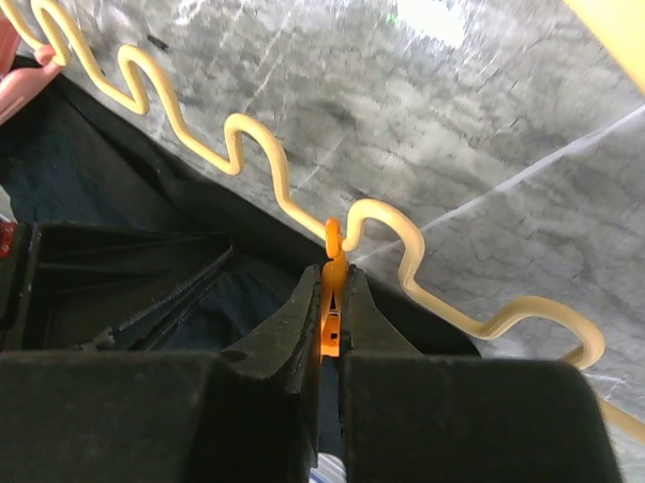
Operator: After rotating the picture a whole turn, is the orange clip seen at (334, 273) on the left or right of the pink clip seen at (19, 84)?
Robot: right
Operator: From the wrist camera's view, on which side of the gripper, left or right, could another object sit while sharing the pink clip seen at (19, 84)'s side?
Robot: left
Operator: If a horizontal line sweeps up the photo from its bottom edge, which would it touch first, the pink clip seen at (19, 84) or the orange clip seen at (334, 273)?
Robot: the orange clip
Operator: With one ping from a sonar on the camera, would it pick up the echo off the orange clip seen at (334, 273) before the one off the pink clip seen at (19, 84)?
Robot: yes
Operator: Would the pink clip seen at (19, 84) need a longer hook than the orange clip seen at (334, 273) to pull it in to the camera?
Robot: yes
